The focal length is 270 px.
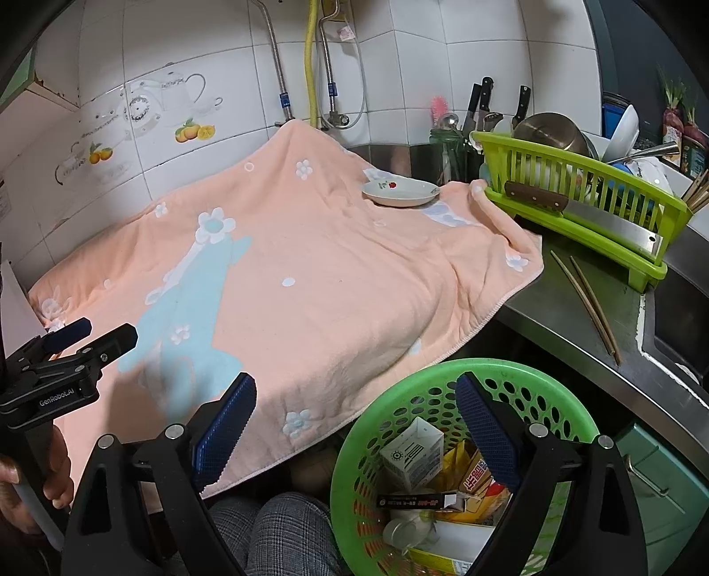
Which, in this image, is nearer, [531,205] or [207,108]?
[531,205]

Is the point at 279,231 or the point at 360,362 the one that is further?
the point at 279,231

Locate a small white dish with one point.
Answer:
(401, 192)

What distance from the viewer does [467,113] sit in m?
0.630

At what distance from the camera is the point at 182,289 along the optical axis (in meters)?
0.411

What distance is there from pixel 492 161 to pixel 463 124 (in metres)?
0.392

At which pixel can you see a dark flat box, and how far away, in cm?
(421, 500), 24.3 cm

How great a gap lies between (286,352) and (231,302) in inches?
5.51

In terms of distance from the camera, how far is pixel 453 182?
1.908 ft

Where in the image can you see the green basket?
(363,447)

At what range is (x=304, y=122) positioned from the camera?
1.839 ft

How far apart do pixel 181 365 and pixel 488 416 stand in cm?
32.6

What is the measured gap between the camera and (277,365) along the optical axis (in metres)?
0.272

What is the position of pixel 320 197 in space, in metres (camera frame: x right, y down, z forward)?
(-0.072, -0.232, 0.579)

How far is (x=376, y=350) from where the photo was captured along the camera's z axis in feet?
0.981

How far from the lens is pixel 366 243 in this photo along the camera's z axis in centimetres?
43.6

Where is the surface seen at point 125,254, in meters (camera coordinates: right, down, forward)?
(-0.516, -0.105, 0.453)

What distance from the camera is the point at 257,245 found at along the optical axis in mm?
489

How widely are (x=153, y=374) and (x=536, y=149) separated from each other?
2.132 feet

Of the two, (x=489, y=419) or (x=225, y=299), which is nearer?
(x=489, y=419)

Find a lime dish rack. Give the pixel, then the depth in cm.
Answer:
(576, 208), 31.1 cm
